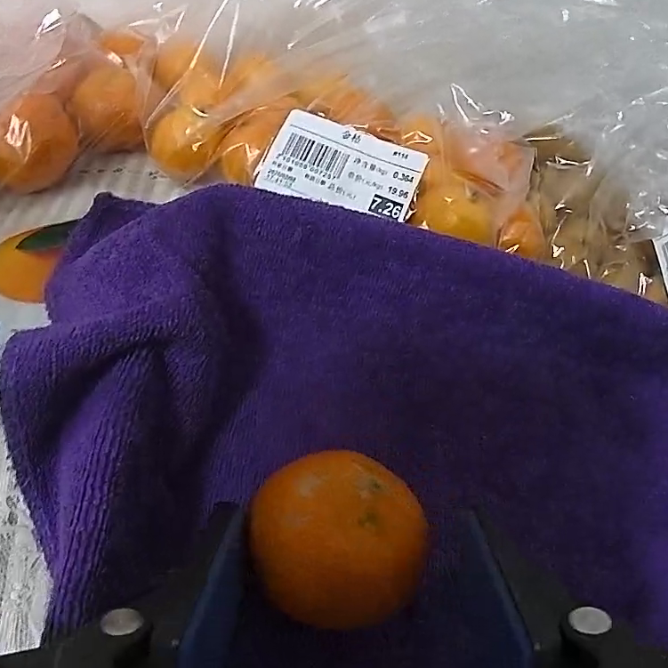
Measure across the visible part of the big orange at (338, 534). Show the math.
True span ≈ 4.0 cm
Edges: (338, 450), (338, 629)
Span in pixels = 629 - 450 = 179 px
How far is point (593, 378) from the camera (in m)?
0.192
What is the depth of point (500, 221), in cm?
19.6
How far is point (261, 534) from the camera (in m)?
0.112
